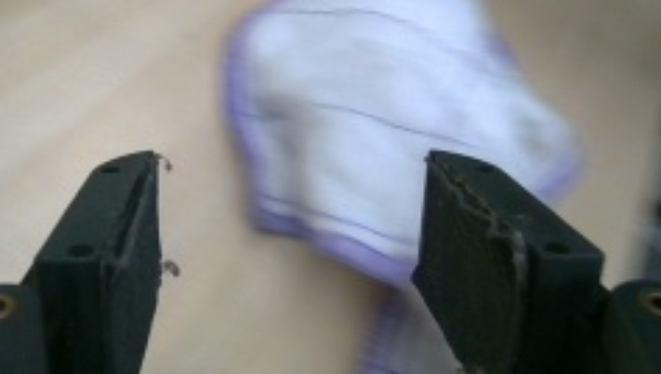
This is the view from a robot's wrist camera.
3D distance between the surface at [408, 76] and the surface at [503, 20]: 12.0 cm.
the surface at [408, 76] distance from lens: 20.9 cm.
camera range to the surface at [503, 20]: 30.5 cm.
